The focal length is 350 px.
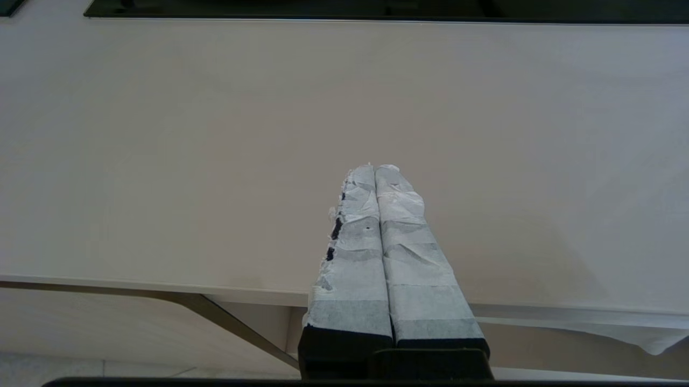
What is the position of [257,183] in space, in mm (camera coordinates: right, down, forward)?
(-66, -12, 262)

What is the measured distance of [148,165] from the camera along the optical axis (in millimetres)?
273

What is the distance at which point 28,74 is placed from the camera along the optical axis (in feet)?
1.07

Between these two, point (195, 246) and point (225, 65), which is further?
point (225, 65)

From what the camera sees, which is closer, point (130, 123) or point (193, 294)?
point (193, 294)

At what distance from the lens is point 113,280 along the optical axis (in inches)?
8.95

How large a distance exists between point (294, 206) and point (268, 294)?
64mm

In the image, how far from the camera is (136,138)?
0.29 m

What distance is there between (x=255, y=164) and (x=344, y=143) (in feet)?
0.23

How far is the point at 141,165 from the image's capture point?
0.27 m

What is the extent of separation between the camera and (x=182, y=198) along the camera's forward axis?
0.26 m

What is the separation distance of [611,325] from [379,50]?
283 mm

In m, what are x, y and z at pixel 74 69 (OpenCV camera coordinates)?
(-0.257, -0.123, 0.329)

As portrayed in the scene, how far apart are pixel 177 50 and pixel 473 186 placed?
30.3 centimetres

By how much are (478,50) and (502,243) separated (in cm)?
19.8

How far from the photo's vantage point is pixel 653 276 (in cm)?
22.0

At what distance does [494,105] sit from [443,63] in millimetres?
64

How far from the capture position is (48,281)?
229 mm

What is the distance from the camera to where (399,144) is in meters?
0.28

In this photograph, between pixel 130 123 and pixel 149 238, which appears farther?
pixel 130 123

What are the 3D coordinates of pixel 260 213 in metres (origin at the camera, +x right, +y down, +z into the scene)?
(-0.061, 0.011, 0.250)
